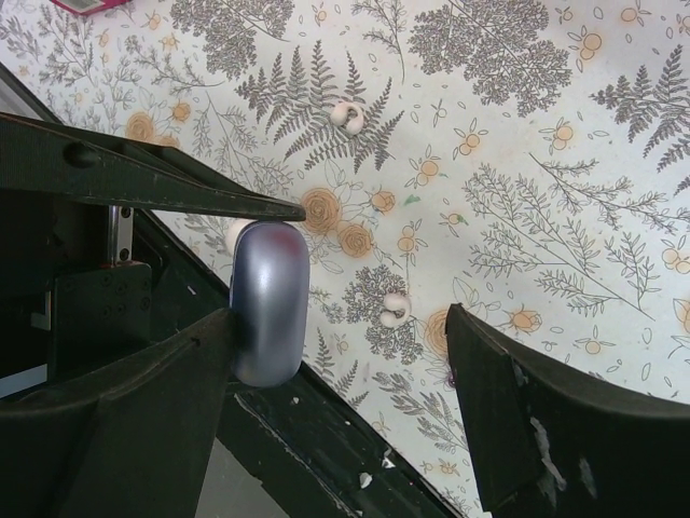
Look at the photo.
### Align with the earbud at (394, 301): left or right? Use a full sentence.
The side of the gripper that the earbud at (394, 301) is on is the right.

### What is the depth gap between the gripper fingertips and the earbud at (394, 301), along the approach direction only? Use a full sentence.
The axial distance from the jaws to the earbud at (394, 301) is 0.109 meters.

